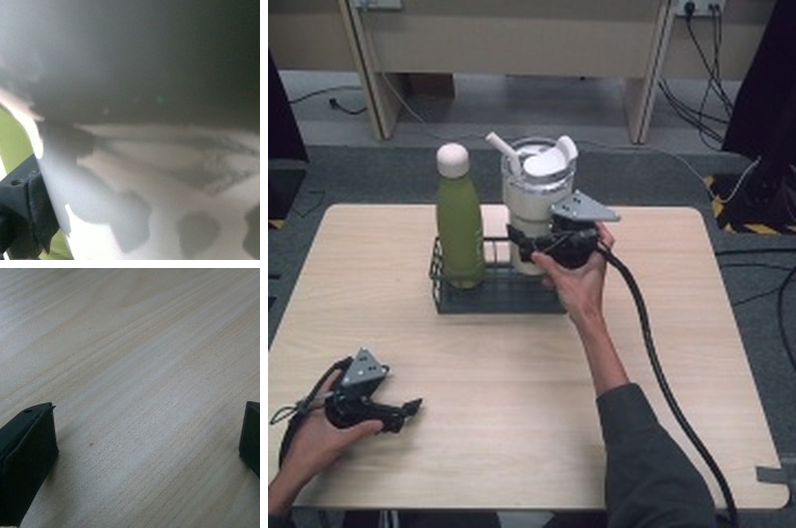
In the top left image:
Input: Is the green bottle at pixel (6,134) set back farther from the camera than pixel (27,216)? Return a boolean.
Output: true
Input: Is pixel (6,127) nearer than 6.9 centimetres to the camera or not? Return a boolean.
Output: false
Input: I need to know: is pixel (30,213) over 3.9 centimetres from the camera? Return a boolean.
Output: true
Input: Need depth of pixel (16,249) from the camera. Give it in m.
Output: 0.073 metres
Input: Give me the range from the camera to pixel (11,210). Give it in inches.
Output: 2.8 inches
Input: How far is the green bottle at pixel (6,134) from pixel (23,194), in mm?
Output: 80 millimetres
